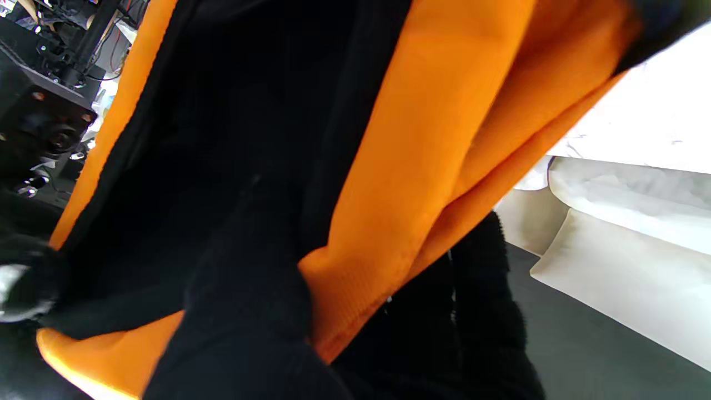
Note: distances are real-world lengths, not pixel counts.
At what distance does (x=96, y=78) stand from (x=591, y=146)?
4.494 ft

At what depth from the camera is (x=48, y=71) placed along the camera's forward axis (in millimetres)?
852

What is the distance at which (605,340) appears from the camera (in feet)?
1.46

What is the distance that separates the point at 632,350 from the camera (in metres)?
0.42

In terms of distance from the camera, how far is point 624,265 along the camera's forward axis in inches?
18.37

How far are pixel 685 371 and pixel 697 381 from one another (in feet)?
0.05

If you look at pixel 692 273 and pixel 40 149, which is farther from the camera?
pixel 692 273

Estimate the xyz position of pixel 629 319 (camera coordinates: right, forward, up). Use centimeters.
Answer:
(41.1, 43.9, -15.6)

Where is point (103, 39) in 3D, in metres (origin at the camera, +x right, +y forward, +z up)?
(-0.788, 0.960, 0.555)

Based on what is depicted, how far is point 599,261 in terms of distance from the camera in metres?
0.49

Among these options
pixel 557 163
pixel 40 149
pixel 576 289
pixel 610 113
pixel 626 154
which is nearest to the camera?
pixel 40 149

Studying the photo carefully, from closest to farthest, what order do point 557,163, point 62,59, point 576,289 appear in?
point 576,289
point 557,163
point 62,59

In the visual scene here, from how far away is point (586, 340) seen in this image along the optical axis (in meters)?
0.46

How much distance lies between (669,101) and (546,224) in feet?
1.24

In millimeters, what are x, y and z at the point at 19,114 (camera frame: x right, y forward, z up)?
(-162, 146, 48)

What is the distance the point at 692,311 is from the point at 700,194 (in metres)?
0.17

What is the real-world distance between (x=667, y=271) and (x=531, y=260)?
0.18m

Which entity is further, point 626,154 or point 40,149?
point 626,154

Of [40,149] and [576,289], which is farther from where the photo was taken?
[576,289]

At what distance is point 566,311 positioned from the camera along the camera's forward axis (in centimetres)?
49.1

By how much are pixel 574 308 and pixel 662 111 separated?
0.35 meters

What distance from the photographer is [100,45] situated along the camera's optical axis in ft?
3.11

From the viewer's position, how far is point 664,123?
0.844ft
